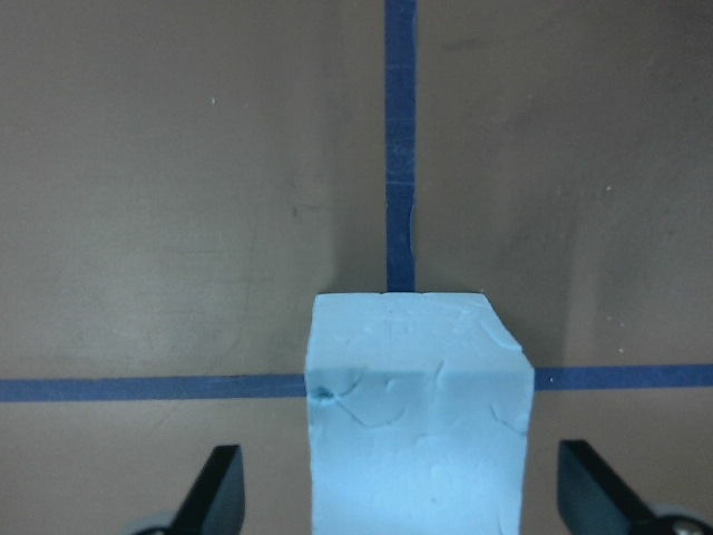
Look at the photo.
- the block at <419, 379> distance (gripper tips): 0.039 m.
